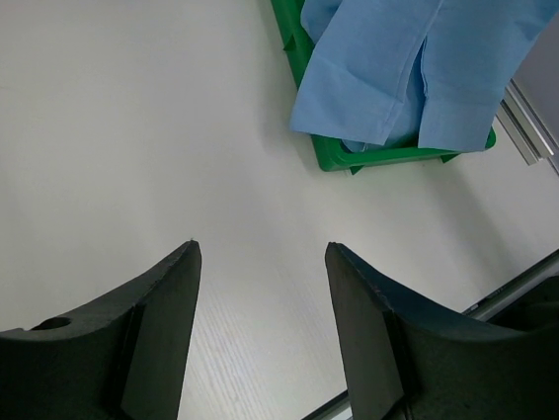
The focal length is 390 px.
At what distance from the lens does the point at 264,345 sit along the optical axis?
382mm

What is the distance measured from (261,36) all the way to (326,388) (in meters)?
0.43

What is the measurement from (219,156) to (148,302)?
13.97 inches

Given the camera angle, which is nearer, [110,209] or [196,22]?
[110,209]

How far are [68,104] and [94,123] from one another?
0.108 feet

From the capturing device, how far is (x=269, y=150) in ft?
1.49

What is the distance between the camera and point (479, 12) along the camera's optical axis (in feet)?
1.31

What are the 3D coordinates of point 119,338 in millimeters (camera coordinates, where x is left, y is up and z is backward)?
(30, -24, -70)

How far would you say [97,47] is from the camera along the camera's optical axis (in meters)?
0.42

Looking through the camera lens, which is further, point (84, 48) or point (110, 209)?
point (84, 48)

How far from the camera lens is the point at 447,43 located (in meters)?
0.42

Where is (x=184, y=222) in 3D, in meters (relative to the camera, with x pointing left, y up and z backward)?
(0.098, -0.013, -0.394)

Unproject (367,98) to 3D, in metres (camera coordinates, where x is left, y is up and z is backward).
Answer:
(-0.092, 0.116, -0.402)

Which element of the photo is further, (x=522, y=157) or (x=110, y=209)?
(x=522, y=157)

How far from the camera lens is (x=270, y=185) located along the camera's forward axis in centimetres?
44.0

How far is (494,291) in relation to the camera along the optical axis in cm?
49.9

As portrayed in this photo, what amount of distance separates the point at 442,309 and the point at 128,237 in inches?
13.32

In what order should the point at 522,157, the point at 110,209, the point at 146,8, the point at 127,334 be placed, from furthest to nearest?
the point at 522,157 > the point at 146,8 > the point at 110,209 > the point at 127,334

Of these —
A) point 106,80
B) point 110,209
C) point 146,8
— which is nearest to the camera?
point 110,209

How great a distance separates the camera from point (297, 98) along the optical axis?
0.41 m

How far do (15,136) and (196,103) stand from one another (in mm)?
186

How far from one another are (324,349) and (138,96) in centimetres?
33.9

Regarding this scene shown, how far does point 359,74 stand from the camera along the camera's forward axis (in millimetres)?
397
